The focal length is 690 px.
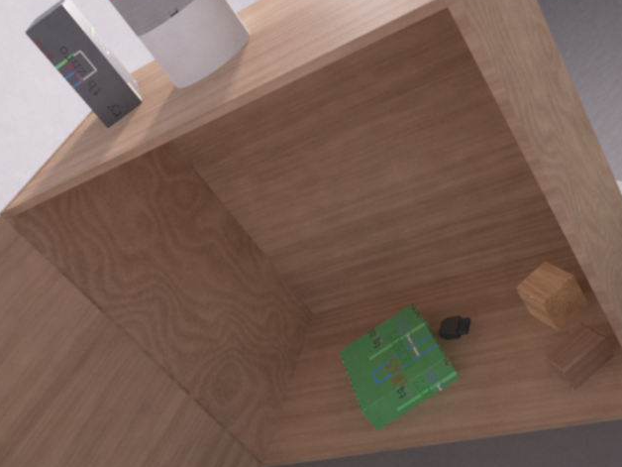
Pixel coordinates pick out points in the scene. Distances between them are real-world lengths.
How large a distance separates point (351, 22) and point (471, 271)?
35.4cm

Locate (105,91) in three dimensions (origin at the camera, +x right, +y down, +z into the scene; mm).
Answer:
(-138, -95, 472)

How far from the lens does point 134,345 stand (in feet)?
1.751

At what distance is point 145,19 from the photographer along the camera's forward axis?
41.8 cm

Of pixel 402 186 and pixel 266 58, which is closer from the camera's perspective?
pixel 266 58

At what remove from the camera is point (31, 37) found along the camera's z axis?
44.8 cm

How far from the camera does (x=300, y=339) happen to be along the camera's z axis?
0.709 m

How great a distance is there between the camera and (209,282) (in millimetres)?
620

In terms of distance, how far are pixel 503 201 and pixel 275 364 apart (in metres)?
0.261

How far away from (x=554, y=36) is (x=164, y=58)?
2193mm

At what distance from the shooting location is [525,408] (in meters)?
0.500

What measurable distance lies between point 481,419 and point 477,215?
178mm

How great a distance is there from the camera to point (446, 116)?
54.5 cm

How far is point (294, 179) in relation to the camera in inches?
24.65

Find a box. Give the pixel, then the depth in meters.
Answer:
(396, 367), 0.567 meters

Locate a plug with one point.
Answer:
[454, 327]

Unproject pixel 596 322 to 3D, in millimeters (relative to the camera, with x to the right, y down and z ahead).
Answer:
(216, 67, 521)

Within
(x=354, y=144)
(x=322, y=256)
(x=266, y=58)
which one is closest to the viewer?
(x=266, y=58)

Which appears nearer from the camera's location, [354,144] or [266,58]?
[266,58]

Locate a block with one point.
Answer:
[552, 295]
